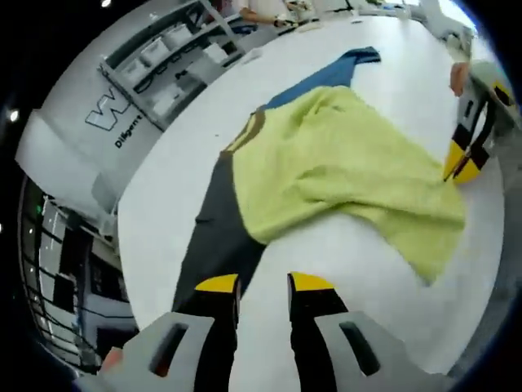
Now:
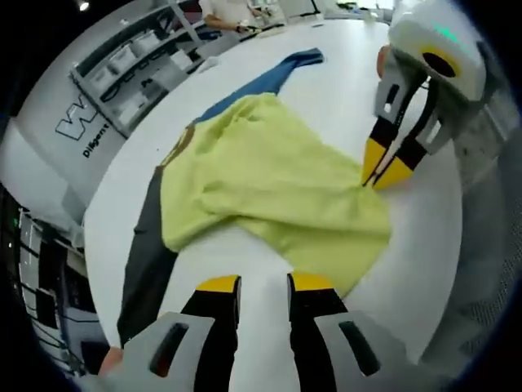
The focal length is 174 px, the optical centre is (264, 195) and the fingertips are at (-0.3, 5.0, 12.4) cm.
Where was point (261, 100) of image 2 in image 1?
[338, 91]
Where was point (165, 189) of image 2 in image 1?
[239, 176]
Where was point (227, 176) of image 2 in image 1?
[332, 162]
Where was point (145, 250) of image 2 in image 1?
[213, 241]
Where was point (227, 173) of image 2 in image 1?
[330, 159]
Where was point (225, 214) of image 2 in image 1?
[335, 201]
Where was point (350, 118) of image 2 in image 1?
[422, 118]
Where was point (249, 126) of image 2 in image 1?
[337, 115]
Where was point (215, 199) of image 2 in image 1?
[323, 185]
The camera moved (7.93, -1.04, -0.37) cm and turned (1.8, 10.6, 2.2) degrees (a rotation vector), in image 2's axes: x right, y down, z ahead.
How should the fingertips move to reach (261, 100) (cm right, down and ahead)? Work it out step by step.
In image 1: (338, 91)
Lens distortion: too large to triangulate
Depth ≈ 27.6 cm
Right of the camera ≈ -0.6 cm
Down from the camera ≈ -17.0 cm
Offset = (right, down, depth) - fingertips = (-0.6, -17.0, 27.6) - (-0.3, 5.0, 12.4) = (-0.3, -22.0, 15.2) cm
Would the fingertips close on that exact spot? no
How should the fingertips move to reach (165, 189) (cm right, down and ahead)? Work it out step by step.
In image 1: (239, 176)
Lens distortion: too large to triangulate
Depth ≈ 25.7 cm
Right of the camera ≈ -16.7 cm
Down from the camera ≈ -1.0 cm
Offset = (right, down, depth) - fingertips = (-16.7, -1.0, 25.7) - (-0.3, 5.0, 12.4) = (-16.4, -6.0, 13.3) cm
Would the fingertips close on that exact spot? no
